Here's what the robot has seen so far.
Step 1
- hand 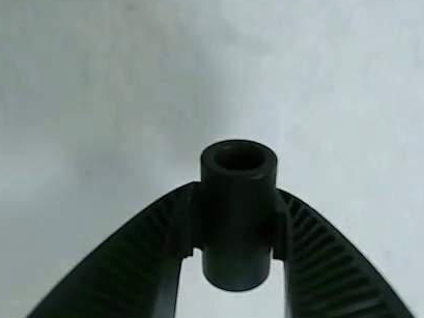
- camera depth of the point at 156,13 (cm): 14.6
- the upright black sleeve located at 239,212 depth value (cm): 11.5
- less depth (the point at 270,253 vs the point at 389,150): point at 270,253
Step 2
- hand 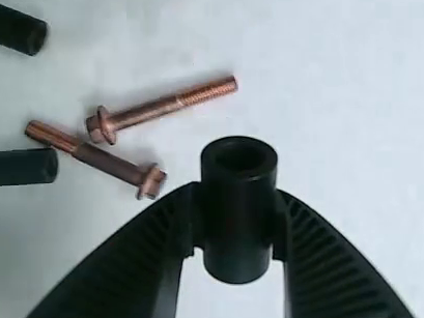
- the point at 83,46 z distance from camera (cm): 23.0
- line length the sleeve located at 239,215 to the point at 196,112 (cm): 11.9
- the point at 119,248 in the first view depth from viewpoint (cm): 10.4
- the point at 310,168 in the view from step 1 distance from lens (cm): 15.8
